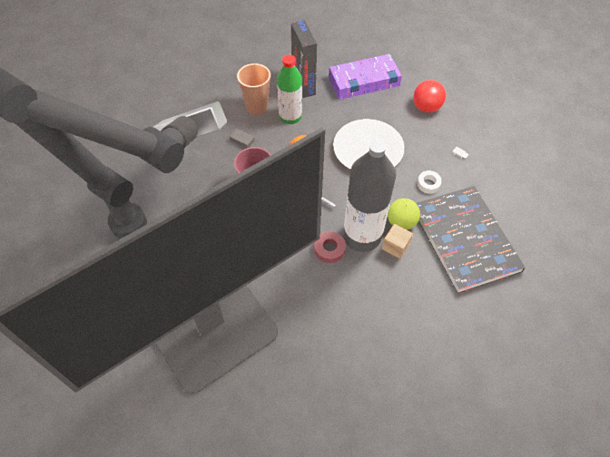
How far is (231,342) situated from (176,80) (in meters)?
0.78

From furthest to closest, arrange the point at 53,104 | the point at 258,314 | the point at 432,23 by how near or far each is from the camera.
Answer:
the point at 432,23 → the point at 258,314 → the point at 53,104

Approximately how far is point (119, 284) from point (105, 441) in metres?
0.41

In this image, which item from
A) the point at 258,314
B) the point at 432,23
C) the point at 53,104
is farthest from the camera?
the point at 432,23

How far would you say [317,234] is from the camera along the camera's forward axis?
1105 millimetres

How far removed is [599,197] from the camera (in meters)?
1.34

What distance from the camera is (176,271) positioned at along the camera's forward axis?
883 mm

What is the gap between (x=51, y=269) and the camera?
4.044 feet

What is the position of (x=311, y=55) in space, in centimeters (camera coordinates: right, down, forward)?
(1.7, -42.5, 139.1)

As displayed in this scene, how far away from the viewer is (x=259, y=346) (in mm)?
1132

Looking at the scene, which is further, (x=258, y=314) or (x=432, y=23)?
(x=432, y=23)

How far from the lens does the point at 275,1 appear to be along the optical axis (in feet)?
5.63

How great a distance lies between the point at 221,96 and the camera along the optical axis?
150.7 centimetres

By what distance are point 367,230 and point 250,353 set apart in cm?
34.5

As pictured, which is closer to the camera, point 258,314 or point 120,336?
point 120,336

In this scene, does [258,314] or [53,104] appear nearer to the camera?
[53,104]

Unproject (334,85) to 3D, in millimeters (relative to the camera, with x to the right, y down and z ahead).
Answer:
(78, -381, 1508)

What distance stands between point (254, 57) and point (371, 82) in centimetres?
34.6

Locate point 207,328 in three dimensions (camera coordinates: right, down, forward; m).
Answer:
(-0.195, 0.201, 1.131)

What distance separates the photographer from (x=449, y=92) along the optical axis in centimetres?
151.6

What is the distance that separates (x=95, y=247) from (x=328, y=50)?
836 mm

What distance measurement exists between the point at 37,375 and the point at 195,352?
0.31 metres

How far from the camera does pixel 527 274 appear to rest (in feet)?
4.04
